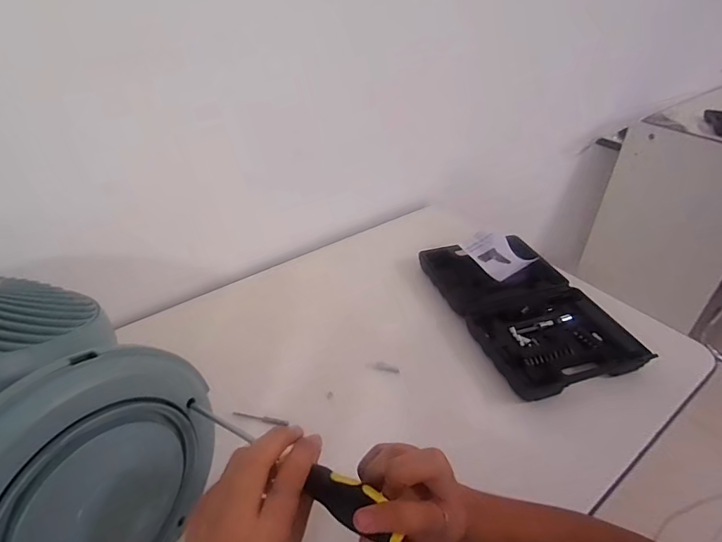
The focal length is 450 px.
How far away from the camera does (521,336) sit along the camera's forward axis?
0.68 metres

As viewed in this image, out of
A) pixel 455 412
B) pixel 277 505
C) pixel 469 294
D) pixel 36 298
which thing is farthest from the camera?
pixel 469 294

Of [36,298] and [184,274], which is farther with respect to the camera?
[184,274]

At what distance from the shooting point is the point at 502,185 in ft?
4.88

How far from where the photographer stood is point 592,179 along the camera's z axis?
1413 mm

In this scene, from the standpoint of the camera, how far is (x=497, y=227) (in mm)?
1543

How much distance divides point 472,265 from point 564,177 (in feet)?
2.73

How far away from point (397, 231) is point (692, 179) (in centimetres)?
87.0

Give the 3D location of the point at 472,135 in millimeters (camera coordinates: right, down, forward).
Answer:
(360, -438, 1468)

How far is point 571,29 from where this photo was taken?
1258mm

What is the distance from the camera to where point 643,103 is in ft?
4.05

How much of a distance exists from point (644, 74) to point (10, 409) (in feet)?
4.98

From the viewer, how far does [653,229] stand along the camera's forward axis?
139.0 cm

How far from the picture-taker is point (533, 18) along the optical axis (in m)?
1.30

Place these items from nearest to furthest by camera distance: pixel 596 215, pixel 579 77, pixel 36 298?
pixel 36 298 → pixel 579 77 → pixel 596 215

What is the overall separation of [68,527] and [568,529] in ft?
1.38

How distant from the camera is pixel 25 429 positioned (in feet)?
1.02

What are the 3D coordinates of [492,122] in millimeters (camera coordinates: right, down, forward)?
(417, -471, 1444)

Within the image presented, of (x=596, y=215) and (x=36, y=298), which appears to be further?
(x=596, y=215)

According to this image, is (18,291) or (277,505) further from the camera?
(18,291)

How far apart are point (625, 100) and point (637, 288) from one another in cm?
64.7

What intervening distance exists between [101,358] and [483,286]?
1.941 ft

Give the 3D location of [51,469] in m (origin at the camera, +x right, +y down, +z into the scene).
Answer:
(-0.219, 0.140, 0.321)
